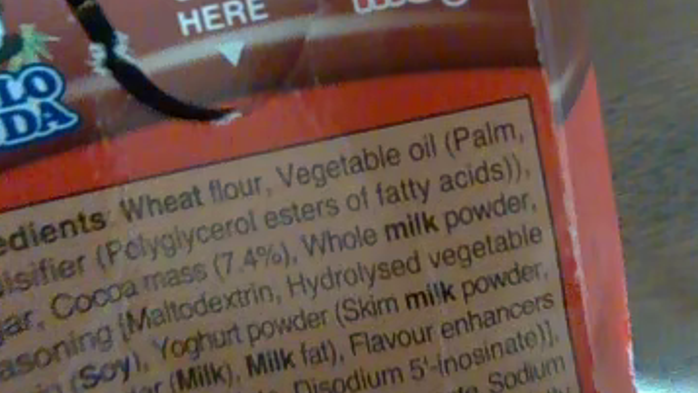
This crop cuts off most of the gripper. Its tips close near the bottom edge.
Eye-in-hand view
Tell me whether the red-labelled packet is left or right of the end effector.
Answer:
left
Which direction, up or down in its own view, must the hand go to point right at the red-labelled packet?
Answer:
up
